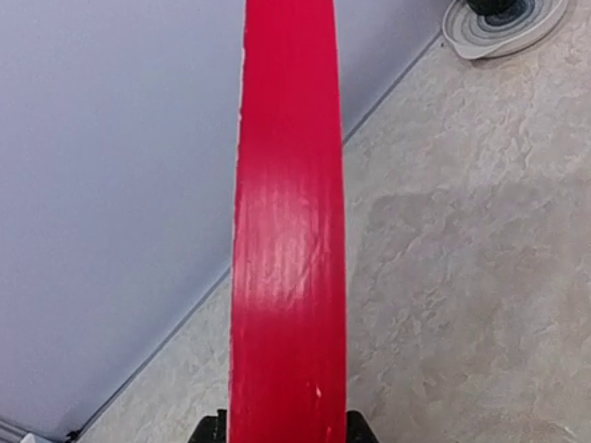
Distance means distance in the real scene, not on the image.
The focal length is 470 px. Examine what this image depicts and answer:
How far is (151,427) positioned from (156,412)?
0.072 ft

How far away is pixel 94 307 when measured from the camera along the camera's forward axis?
640 mm

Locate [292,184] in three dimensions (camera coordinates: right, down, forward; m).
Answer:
(0.000, -0.007, 0.085)

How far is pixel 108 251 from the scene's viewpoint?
61.4cm

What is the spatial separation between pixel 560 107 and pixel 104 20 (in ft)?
1.696

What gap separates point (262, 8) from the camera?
0.099 metres

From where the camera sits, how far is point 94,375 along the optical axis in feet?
2.256

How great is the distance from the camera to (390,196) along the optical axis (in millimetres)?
523

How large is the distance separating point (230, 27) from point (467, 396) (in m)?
0.488

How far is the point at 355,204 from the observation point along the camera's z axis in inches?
21.88

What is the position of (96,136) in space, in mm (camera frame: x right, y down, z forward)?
(-248, -105, 546)

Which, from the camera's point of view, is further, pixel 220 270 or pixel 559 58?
pixel 220 270

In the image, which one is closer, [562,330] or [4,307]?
[562,330]

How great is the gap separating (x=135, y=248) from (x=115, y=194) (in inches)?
3.37

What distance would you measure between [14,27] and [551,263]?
0.610 meters

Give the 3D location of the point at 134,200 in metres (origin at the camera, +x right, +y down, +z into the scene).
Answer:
(-0.214, -0.026, 0.599)

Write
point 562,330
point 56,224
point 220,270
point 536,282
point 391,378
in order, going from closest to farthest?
point 562,330 < point 536,282 < point 391,378 < point 56,224 < point 220,270

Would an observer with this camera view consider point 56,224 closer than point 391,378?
No

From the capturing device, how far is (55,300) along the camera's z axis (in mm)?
613

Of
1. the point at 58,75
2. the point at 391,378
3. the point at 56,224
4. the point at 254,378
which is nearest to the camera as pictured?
the point at 254,378

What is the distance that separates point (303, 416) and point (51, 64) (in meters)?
0.554

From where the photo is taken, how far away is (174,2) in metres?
0.514

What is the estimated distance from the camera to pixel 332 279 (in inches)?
3.15
